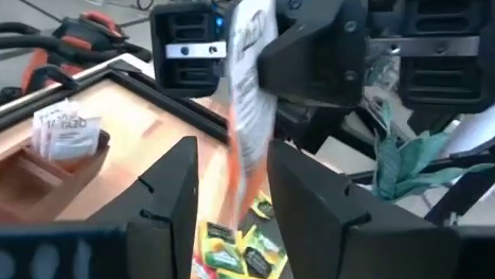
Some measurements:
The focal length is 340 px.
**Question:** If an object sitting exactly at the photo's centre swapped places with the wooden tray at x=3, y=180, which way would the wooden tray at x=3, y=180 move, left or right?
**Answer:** Right.

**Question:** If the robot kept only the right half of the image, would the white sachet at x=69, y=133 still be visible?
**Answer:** No.

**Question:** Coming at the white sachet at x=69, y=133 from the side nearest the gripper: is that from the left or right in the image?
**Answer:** Right.

